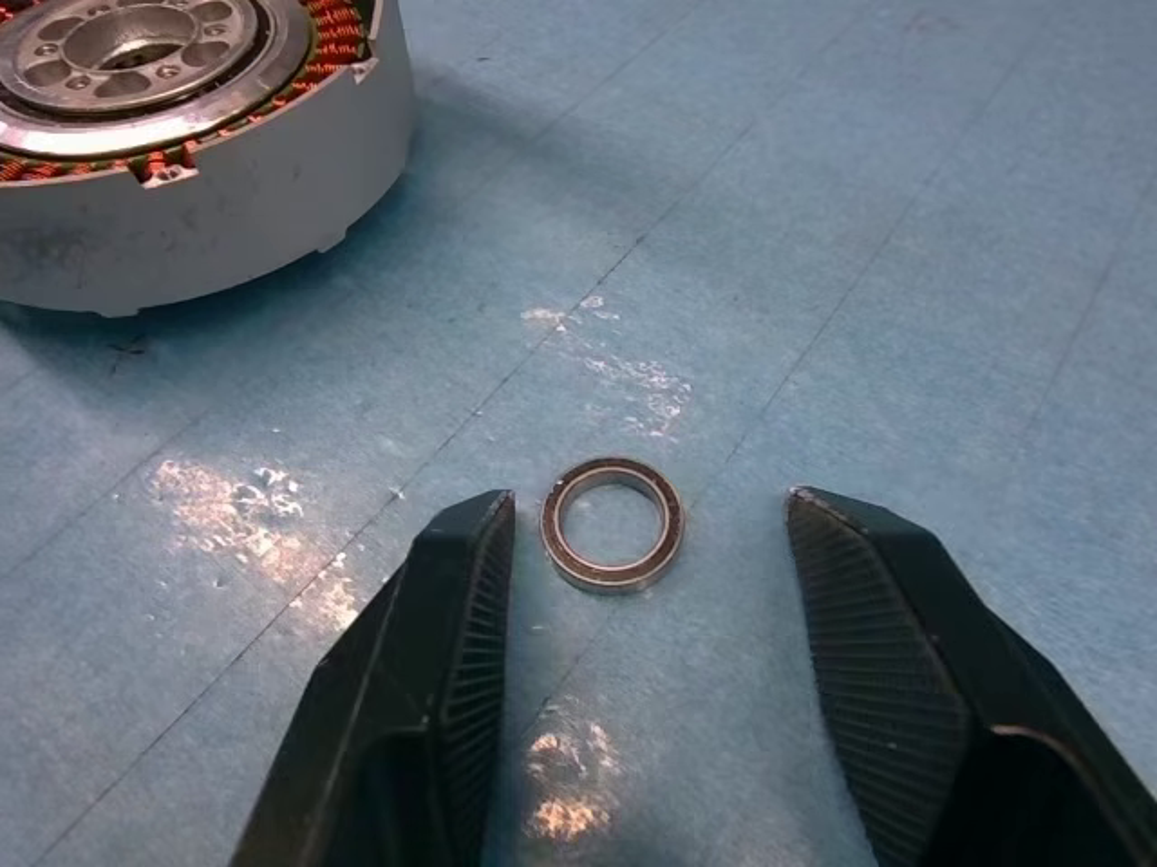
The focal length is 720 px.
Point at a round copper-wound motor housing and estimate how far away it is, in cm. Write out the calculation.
Location: (637, 577)
Opposite edges: (541, 525), (684, 525)
Size in the image = 684 - 541 = 143 px
Actual size ≈ 2.1 cm
Distance from the camera = focal length · actual size / size in the image = 720 · 2.1 / 143 = 10.6 cm
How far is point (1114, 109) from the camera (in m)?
0.160
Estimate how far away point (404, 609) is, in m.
0.076
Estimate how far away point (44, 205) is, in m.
0.101
